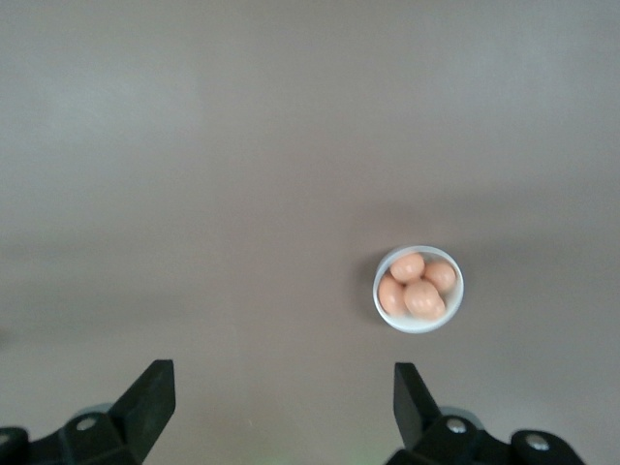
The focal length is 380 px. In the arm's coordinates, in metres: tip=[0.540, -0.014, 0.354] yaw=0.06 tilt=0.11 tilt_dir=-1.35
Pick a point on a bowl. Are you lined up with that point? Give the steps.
Bowl: pixel (408, 324)
Spot straight below the gripper: (296, 220)
Gap right in the picture: about 0.146 m
Gap up in the picture: about -0.135 m
Picture right, in the arm's axes = (cos(yaw), sin(yaw)) = (cos(0.06), sin(0.06)) = (0.998, 0.060)
Picture up, in the arm's axes = (-sin(yaw), cos(yaw)) = (-0.060, 0.998)
Move = gap right * picture right + gap up * picture up = 0.146 * (0.998, 0.060) + (-0.135) * (-0.060, 0.998) = (0.154, -0.126) m
Goal = tip + move = (0.540, -0.014) + (0.154, -0.126) = (0.694, -0.140) m
Length of the move = sqrt(0.154^2 + (-0.126)^2) = 0.199 m
Lined up (within 0.02 m)? 0.199 >= 0.02, so no
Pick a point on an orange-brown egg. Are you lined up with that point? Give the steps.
Orange-brown egg: pixel (408, 268)
Spot straight below the gripper: (296, 220)
Gap right in the picture: about 0.141 m
Gap up in the picture: about -0.056 m
Picture right, in the arm's axes = (cos(yaw), sin(yaw)) = (cos(0.06), sin(0.06)) = (0.998, 0.060)
Picture up, in the arm's axes = (-sin(yaw), cos(yaw)) = (-0.060, 0.998)
Move = gap right * picture right + gap up * picture up = 0.141 * (0.998, 0.060) + (-0.056) * (-0.060, 0.998) = (0.144, -0.047) m
Goal = tip + move = (0.540, -0.014) + (0.144, -0.047) = (0.684, -0.061) m
Length of the move = sqrt(0.144^2 + (-0.047)^2) = 0.151 m
Lined up (within 0.02 m)? 0.151 >= 0.02, so no
